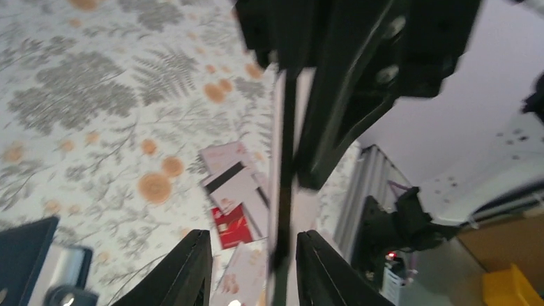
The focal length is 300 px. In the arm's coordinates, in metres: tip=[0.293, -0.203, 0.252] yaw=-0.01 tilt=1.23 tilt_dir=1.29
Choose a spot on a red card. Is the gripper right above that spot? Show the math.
Red card: at (230, 224)
Spot straight below the gripper: (255, 247)
Error right in the picture ≈ 0.142 m, after correcting for the viewing angle (in raw pixels, the point is left of the landing spot)
Error up in the picture ≈ 0.136 m
Picture right, in the arm's axes = (cos(yaw), sin(yaw)) = (cos(-0.01), sin(-0.01)) = (1.000, -0.010)
Picture up, in the arm's axes = (-sin(yaw), cos(yaw)) = (0.010, 1.000)
Move = error right × picture right + error up × picture up = 0.142 × (1.000, -0.010) + 0.136 × (0.010, 1.000) = (0.143, 0.135) m
Goal = tip + move = (0.293, -0.203) + (0.143, 0.135) = (0.436, -0.068) m
Distance to move = √(0.143² + 0.135²) = 0.197 m
Lined up (within 0.02 m)? 0.197 ≥ 0.02, so no
